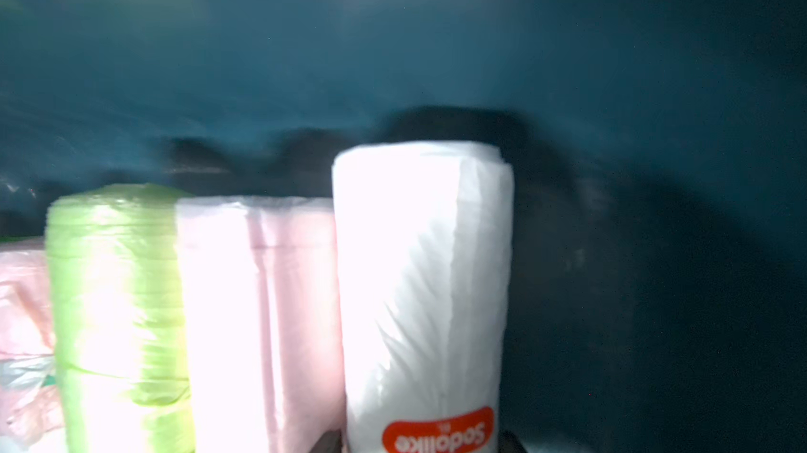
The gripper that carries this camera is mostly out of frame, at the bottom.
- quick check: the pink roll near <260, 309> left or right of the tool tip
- Should be left.
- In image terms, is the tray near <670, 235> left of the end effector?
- no
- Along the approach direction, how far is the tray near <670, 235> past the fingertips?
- Estimated 1.5 centimetres.
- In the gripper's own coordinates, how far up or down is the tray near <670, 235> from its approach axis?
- Shift 5.8 centimetres up.
